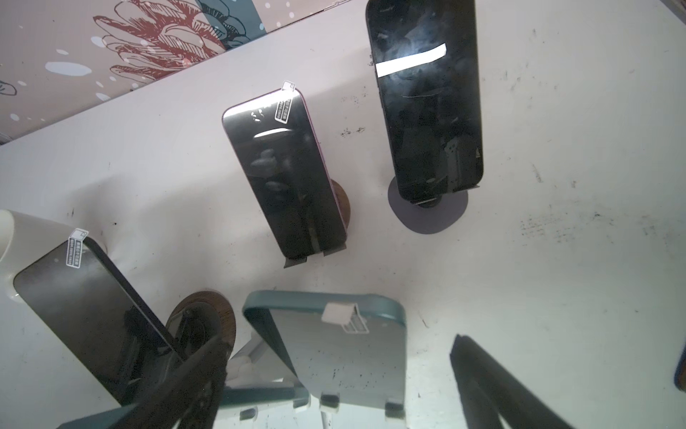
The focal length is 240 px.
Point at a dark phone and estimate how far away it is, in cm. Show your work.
Position in the image: (422, 33)
Opposite edges: (382, 102), (479, 97)
Apparent span = sqrt((479 - 382)**2 + (102 - 97)**2) = 97 px
Real span ~ 7.2 cm
Distance = focal length * real span / apparent span = 240 * 7.2 / 97 = 17.8 cm
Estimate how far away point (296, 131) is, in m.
0.203
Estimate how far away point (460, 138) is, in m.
0.192
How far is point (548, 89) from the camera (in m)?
0.286
